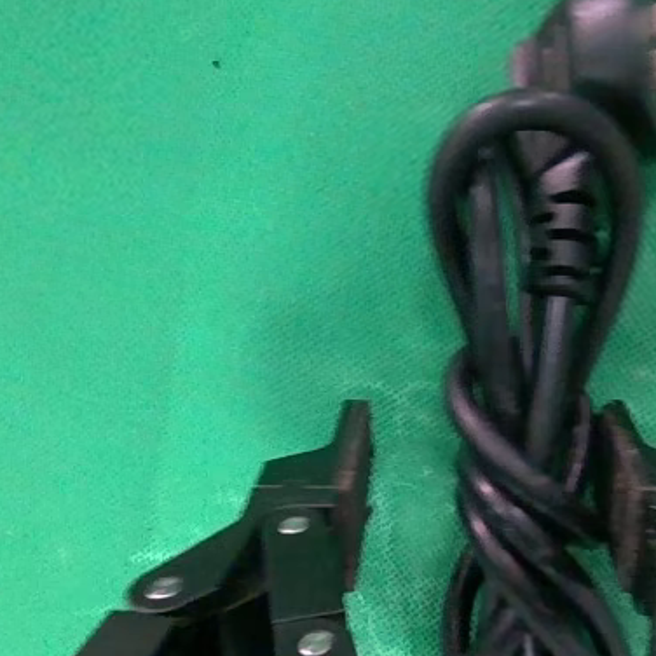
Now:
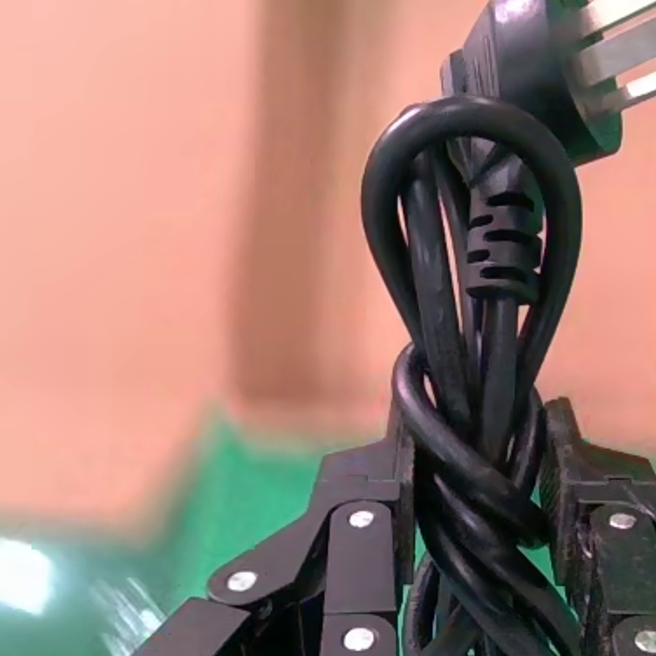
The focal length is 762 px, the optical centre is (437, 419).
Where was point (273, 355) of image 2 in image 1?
out of view
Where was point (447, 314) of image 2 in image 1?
moved
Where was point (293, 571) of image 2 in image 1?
on the gripper
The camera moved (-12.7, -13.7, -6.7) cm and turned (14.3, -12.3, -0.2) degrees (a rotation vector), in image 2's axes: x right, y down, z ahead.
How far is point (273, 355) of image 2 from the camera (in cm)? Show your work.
Same point in image 1: out of view, so can't triangulate
Estimated depth ≈ 29.6 cm
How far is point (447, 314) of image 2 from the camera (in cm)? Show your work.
Same point in image 1: it moved, so can't triangulate
Estimated depth ≈ 13.7 cm
